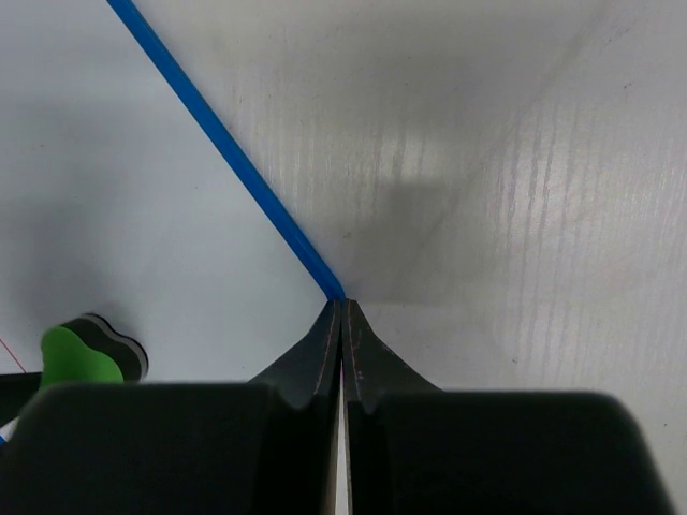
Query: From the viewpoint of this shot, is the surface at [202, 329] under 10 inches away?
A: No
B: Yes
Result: B
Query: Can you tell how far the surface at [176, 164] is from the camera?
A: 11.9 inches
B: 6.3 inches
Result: B
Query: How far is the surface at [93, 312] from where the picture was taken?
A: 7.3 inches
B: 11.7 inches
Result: A
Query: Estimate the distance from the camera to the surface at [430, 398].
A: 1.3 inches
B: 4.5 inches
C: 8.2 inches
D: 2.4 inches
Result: A
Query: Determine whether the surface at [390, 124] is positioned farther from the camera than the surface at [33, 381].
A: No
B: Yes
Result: A
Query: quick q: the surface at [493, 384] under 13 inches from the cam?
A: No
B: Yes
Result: B
